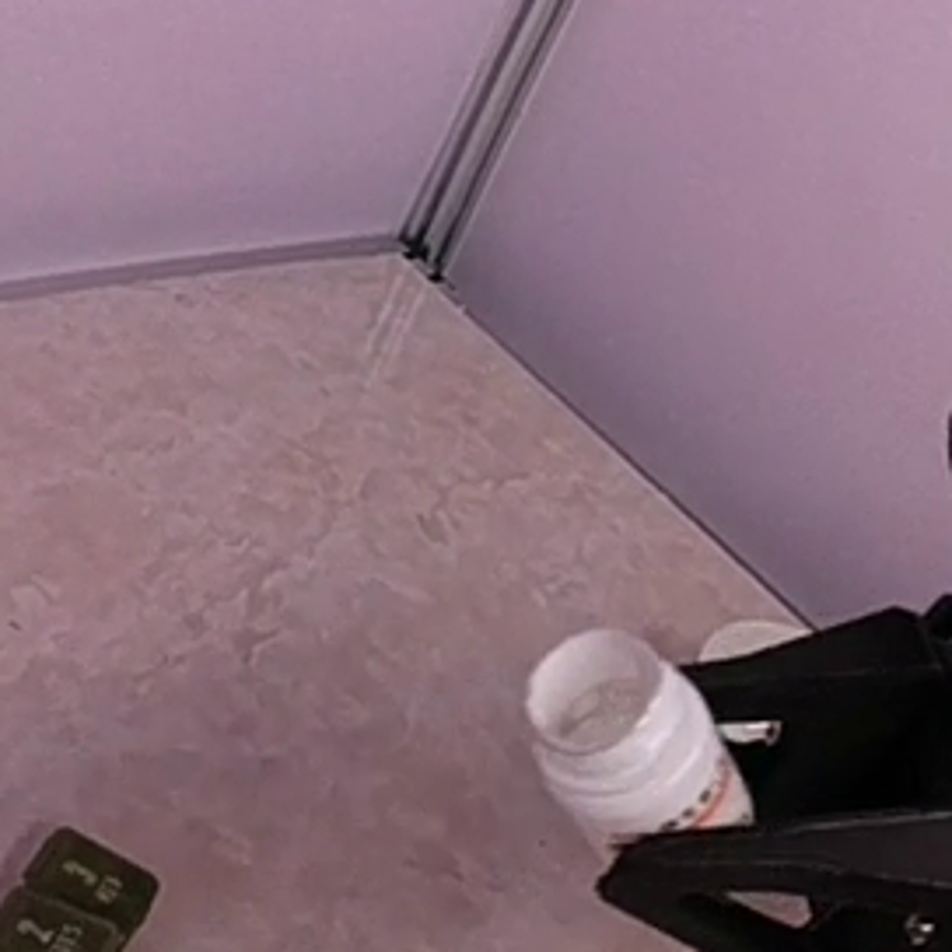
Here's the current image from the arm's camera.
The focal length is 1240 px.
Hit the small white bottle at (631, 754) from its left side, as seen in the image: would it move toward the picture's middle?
No
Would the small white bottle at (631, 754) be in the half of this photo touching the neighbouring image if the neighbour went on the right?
Yes
